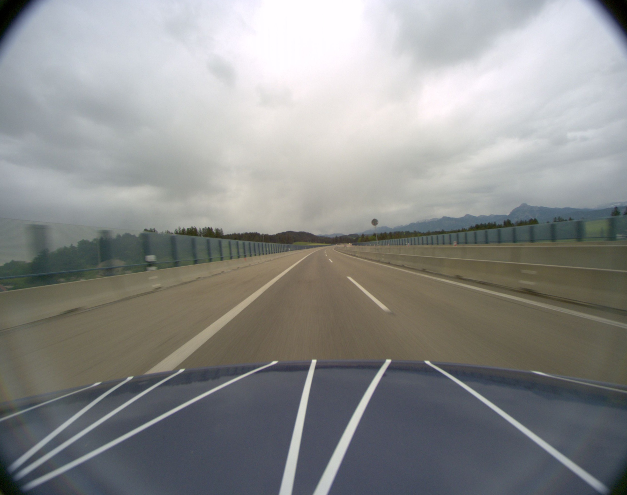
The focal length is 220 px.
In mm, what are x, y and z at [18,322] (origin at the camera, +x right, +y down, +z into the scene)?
(-6377, 1557, 4742)

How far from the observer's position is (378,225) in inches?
942

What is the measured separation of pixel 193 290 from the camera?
937 cm

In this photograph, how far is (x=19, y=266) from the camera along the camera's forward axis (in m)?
5.92

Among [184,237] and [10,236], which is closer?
[10,236]

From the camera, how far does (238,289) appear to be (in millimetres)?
9151

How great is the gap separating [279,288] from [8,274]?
292 inches

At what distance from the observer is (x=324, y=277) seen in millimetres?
11625

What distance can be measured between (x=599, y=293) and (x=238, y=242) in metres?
22.4

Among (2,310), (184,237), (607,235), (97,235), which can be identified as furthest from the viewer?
(607,235)

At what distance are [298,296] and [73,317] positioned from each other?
19.5 ft

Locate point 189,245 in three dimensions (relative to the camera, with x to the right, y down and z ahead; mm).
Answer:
(-7858, -249, 13762)

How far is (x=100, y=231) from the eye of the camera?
8.24m

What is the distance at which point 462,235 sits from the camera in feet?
111

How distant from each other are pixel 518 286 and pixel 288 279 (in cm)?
916

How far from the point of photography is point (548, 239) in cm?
2100

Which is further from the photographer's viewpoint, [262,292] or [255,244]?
[255,244]

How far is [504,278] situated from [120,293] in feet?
41.2

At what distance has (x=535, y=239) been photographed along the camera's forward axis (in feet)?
73.4

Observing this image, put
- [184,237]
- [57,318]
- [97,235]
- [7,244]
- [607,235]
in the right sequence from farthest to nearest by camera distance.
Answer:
1. [607,235]
2. [184,237]
3. [97,235]
4. [7,244]
5. [57,318]

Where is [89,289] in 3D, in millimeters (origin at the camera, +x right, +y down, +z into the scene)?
(-6457, 1145, 6316)

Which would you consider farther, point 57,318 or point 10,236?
point 10,236

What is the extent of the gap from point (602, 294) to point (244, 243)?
2399 cm
